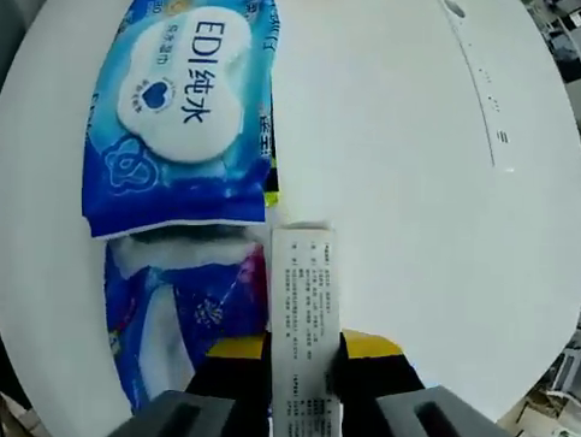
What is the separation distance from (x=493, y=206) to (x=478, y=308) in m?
0.109

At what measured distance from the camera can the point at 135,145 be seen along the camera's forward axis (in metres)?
0.109

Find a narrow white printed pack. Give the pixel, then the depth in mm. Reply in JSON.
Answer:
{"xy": [303, 299], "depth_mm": 96}

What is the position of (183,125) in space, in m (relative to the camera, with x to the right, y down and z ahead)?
(-0.055, -0.047, 0.114)

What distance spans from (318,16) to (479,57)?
228mm

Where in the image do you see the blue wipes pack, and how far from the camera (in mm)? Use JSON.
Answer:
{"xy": [188, 100], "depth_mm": 115}

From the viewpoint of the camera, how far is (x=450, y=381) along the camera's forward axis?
19.1 cm

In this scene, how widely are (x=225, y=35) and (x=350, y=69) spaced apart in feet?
0.340

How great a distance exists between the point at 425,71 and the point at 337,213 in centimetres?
17.1

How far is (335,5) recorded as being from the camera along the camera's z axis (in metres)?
0.175

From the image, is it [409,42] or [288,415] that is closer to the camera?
[288,415]

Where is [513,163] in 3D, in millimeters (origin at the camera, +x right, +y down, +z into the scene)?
(267, -69, 212)

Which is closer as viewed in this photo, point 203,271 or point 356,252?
point 203,271

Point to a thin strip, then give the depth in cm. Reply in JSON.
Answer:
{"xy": [478, 70], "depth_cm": 20.8}

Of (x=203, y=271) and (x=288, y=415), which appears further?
(x=203, y=271)

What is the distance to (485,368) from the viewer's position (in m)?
0.203

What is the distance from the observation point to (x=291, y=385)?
82 millimetres

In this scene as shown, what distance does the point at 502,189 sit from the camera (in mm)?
206

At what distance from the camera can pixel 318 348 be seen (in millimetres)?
89

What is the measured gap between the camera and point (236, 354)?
8.3 cm
